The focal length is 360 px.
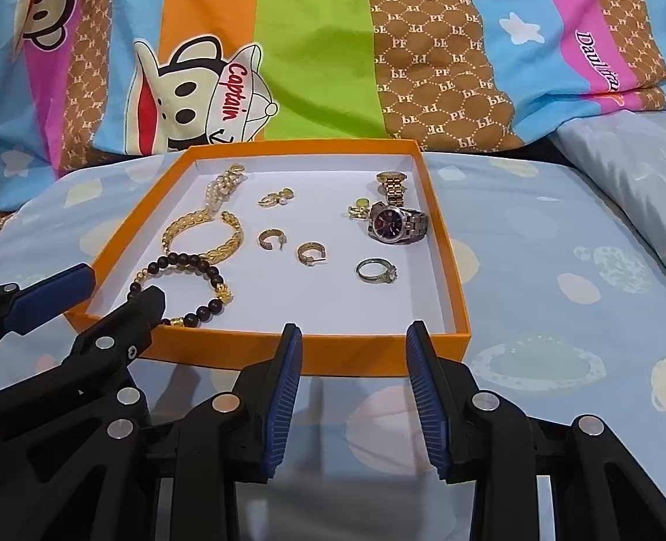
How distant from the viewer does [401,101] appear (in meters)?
0.375

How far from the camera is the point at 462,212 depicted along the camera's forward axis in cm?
25.5

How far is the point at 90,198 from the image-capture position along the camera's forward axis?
30.8cm

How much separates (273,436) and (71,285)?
5.15 inches

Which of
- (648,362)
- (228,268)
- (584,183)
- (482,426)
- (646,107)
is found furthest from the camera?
(646,107)

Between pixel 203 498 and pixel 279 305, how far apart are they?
0.150m

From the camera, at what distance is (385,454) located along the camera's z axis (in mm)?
134

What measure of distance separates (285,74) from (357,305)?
0.321 meters

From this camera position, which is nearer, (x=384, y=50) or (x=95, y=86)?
(x=384, y=50)

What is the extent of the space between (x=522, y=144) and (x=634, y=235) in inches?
6.41

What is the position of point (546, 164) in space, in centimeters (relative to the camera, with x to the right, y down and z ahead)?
(22.4, -10.9, 31.9)

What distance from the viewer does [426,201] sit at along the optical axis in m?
0.240

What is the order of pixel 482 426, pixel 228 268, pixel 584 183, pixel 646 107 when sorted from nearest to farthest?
pixel 482 426 < pixel 228 268 < pixel 584 183 < pixel 646 107

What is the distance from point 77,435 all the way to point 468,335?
0.140 metres

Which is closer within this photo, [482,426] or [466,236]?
[482,426]

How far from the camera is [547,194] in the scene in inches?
10.71

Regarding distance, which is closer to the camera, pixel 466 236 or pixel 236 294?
pixel 236 294

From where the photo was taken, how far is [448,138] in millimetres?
346

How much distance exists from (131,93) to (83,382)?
0.461 m

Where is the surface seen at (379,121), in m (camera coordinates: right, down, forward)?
(0.050, -0.162, 0.368)

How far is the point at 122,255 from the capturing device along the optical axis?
21.5 centimetres

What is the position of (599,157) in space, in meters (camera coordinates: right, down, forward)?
(0.253, -0.104, 0.261)

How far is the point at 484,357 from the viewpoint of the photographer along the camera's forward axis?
0.164 m
